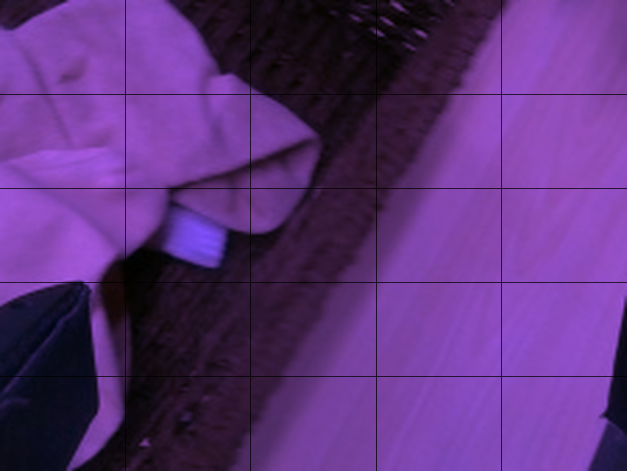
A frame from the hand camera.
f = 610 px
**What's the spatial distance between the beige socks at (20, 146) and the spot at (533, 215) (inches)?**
Looks like 8.9 inches.

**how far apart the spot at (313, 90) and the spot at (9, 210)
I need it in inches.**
About 5.8 inches.

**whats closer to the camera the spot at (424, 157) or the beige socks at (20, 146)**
The beige socks at (20, 146) is in front.

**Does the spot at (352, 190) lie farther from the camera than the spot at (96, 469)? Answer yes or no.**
no

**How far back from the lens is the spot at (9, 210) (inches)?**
Roughly 6.9 inches from the viewpoint.

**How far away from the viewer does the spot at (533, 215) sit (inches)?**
Somewhere near 11.6 inches.

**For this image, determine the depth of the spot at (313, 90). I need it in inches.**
10.8 inches.

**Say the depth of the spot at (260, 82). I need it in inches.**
The camera is 10.6 inches from the spot at (260, 82).

